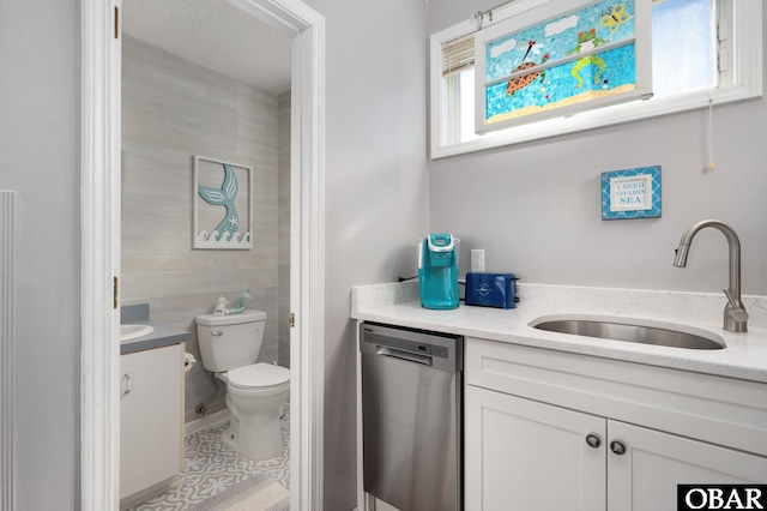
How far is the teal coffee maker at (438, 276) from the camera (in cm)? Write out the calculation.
Edges: (437, 233), (440, 310)
Physical size ≈ 35.1 cm
Apparent size = √((440 − 437)² + (310 − 233)²) = 77 px
Focal length ≈ 360 px
Depth = focal length × physical size ÷ apparent size = 360 × 35.1 ÷ 77 = 164.1 cm
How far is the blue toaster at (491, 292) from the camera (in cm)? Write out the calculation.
Edges: (464, 289), (517, 291)
Physical size ≈ 24.7 cm
Apparent size = √((517 − 464)² + (291 − 289)²) = 53 px
Depth = focal length × physical size ÷ apparent size = 360 × 24.7 ÷ 53 = 167.8 cm
